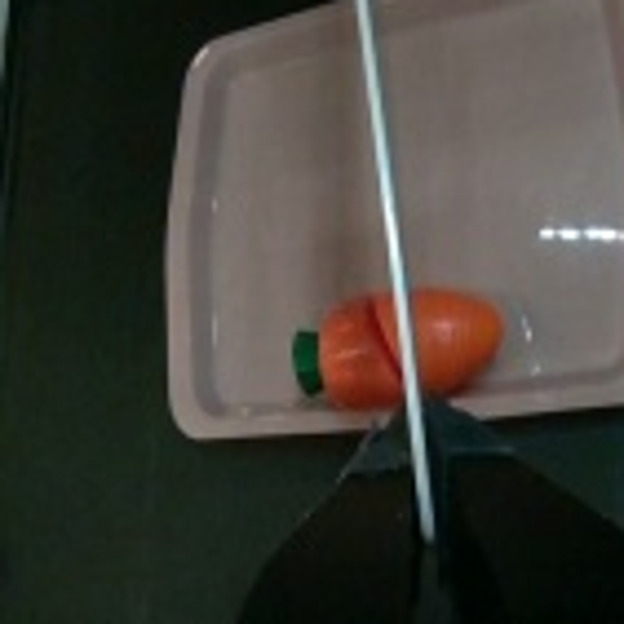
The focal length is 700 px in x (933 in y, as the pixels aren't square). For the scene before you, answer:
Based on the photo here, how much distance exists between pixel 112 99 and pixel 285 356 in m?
0.172

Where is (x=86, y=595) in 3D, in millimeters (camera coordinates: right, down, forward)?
(-109, 104, 345)

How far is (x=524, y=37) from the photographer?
1.011 ft

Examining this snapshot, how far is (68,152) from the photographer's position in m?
0.420

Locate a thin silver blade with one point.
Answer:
[396, 250]

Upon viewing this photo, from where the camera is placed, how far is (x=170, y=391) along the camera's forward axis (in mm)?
337

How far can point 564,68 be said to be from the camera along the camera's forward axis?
0.973ft

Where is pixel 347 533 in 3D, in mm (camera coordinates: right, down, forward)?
(5, 22, 92)

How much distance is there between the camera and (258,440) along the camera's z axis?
324mm

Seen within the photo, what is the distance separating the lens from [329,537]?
0.300 ft

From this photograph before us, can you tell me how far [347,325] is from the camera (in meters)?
0.282

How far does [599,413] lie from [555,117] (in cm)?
9.8

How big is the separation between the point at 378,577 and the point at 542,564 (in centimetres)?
2.0

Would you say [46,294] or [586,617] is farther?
[46,294]

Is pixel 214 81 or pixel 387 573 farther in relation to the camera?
pixel 214 81

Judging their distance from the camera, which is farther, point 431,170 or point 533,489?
point 431,170

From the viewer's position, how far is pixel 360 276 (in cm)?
31.6

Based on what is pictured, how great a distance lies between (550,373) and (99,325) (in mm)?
235
